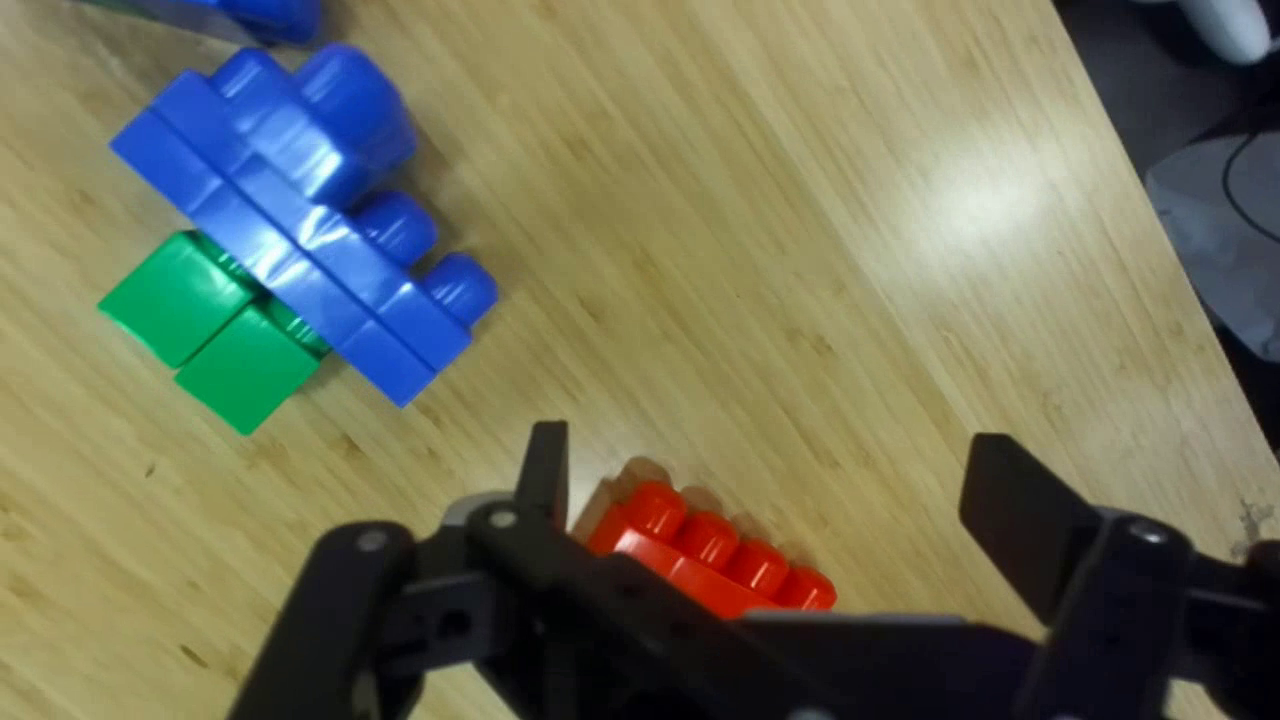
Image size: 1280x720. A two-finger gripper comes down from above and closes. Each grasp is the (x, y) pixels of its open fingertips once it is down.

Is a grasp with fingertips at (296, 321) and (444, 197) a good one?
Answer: Yes

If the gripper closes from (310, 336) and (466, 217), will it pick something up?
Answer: Yes

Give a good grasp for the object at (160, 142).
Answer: [[265, 297], [442, 132]]

